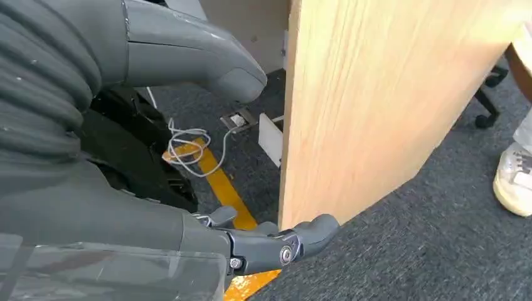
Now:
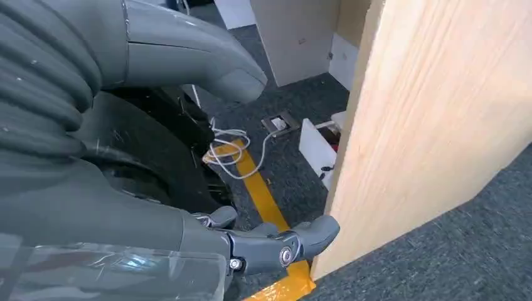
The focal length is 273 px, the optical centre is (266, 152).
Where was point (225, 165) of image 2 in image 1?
[187, 165]
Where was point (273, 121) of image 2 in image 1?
[232, 119]
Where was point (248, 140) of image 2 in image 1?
[208, 139]
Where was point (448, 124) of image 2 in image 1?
[378, 109]
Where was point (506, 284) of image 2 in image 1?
[443, 246]
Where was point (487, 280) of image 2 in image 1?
[429, 245]
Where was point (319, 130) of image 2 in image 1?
[276, 123]
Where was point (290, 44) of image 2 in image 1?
[244, 42]
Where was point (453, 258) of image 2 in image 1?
[401, 230]
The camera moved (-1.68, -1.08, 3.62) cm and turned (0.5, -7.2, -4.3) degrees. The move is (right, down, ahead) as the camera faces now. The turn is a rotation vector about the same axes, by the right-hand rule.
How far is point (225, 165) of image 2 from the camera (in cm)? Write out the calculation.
In image 1: (187, 165)
Lens distortion: small
Without the rotation = (187, 165) rotated by (-0.5, 7.2, 4.3) degrees = (222, 162)
Shift in x = 222 − 225 = -3 px, too small to triangulate
Depth ≈ 96.3 cm
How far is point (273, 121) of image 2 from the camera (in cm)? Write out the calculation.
In image 1: (232, 119)
Lens distortion: small
Without the rotation = (232, 119) rotated by (-0.5, 7.2, 4.3) degrees = (269, 120)
Shift in x = 269 − 273 = -4 px, too small to triangulate
Depth ≈ 112.1 cm
